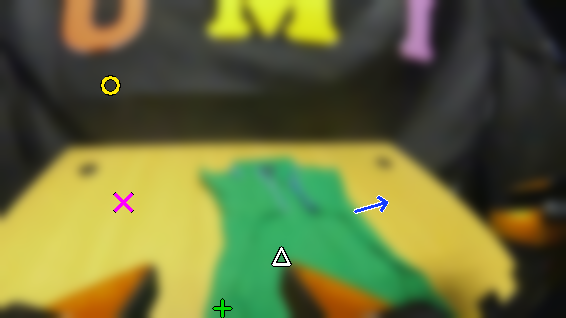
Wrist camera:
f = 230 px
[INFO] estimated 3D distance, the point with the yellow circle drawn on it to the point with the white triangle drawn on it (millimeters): 584
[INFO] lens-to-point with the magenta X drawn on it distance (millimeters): 347
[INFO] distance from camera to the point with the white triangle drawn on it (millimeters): 309
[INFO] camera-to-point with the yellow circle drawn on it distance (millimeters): 425
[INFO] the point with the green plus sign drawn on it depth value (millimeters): 216
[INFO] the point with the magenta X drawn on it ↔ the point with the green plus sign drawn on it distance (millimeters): 292
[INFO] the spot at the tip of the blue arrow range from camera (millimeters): 463
